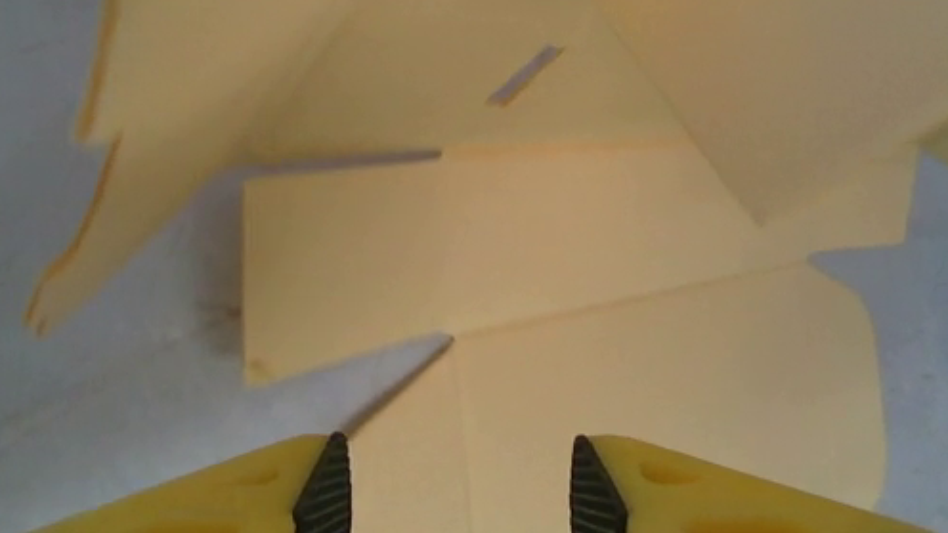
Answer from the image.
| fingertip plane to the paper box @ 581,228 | 3.7 in |
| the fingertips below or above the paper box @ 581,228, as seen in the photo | Below |
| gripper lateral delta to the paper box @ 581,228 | Right: 1.2 in |
